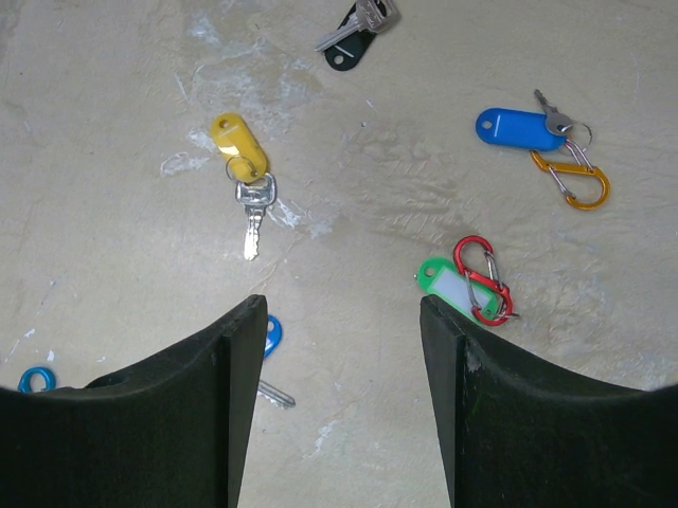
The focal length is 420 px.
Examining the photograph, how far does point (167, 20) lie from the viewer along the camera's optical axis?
27.1cm

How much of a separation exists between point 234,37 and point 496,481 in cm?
28.0

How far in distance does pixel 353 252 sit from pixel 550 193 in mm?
116

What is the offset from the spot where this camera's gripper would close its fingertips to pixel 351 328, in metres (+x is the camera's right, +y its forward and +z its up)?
(0.004, 0.095, -0.025)

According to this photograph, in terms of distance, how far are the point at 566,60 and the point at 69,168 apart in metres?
0.318

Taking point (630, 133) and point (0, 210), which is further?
point (0, 210)

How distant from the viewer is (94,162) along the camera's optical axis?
10.78 inches

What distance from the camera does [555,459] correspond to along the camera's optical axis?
57 millimetres

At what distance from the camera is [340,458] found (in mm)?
242

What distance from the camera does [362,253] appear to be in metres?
0.246

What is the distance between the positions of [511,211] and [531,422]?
0.634ft

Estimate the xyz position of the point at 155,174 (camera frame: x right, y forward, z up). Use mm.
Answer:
(-123, 267, 55)

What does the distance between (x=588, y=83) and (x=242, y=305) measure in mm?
227

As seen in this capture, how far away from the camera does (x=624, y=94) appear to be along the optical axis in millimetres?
229

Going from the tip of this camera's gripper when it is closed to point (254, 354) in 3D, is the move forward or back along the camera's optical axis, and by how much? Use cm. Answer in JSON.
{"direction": "back", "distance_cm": 2.3}

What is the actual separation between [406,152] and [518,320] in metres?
0.115

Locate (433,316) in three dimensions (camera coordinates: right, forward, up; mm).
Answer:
(27, 127, -17)

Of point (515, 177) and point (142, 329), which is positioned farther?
point (142, 329)

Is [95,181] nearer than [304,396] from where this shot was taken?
No

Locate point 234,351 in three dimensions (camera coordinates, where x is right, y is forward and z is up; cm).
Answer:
(-2.8, 10.4, -2.3)

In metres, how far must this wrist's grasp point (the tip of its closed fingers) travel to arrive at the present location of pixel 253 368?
0.040

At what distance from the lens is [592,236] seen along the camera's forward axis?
22.8 centimetres

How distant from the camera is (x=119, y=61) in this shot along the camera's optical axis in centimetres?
27.5

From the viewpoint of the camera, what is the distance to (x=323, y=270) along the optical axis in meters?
0.249

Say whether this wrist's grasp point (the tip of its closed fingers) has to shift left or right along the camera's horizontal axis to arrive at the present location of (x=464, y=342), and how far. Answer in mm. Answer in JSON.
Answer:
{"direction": "right", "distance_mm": 29}
